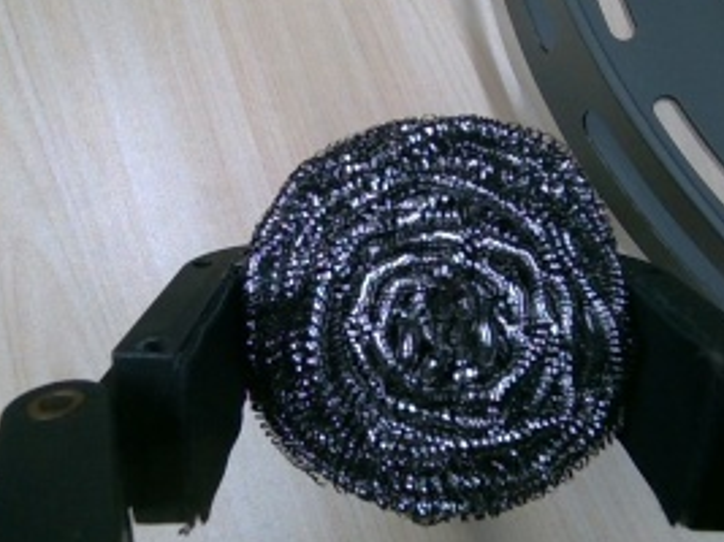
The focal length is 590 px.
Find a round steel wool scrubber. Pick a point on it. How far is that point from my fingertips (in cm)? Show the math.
Where the fingertips would meet: at (406, 277), depth ~ 11.2 cm
Round steel wool scrubber: at (437, 296), depth ~ 6.5 cm
Forward = object depth - fingertip depth = 6.5 - 11.2 = -4.7 cm
Right of the fingertips ~ 0.0 cm
Down from the fingertips ~ -0.1 cm
Distance = sqrt(forward**2 + right**2 + down**2) = sqrt((-4.7)**2 + 0.0**2 + (-0.1)**2) = 4.7 cm
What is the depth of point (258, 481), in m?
0.17
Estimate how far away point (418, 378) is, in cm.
6.5
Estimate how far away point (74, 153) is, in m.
0.18
